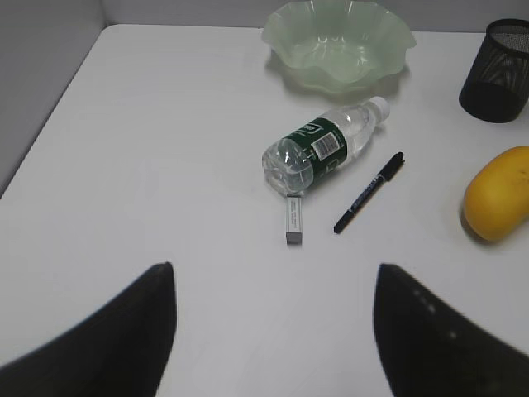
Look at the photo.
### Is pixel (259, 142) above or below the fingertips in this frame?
Above

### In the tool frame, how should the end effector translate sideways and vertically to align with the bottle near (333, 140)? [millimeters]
Right 64 mm, down 31 mm

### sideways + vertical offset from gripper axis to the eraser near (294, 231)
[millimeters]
Right 22 mm, down 107 mm

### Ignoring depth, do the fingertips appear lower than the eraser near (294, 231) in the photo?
Yes

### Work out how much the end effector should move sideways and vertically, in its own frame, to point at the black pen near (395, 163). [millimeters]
Right 141 mm, down 66 mm

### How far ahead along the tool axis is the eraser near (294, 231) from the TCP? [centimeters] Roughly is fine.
25 cm

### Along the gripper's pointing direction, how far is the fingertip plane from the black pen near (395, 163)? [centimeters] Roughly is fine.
34 cm

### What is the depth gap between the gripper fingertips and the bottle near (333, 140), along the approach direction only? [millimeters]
312 mm

